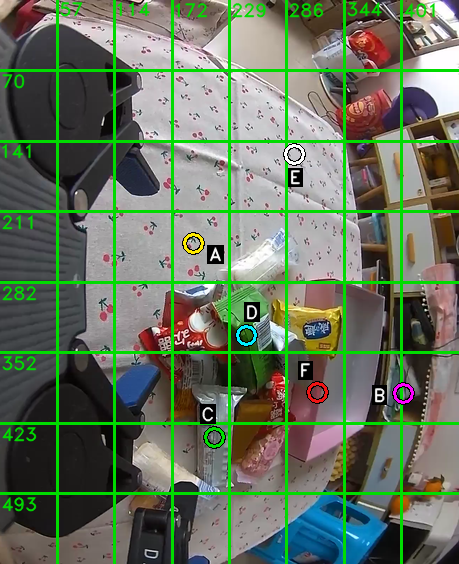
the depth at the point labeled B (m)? 0.822 m from the camera.
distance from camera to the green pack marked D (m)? Somewhere near 0.212 m.
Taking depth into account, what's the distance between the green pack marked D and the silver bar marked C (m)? Looks like 0.105 m.
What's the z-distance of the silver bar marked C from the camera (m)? 0.214 m from the camera.
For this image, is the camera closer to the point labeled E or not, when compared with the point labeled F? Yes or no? No.
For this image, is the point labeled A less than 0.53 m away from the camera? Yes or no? Yes.
